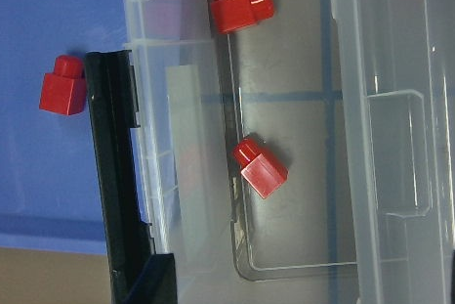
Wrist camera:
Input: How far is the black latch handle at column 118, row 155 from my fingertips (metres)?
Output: Roughly 0.189 metres
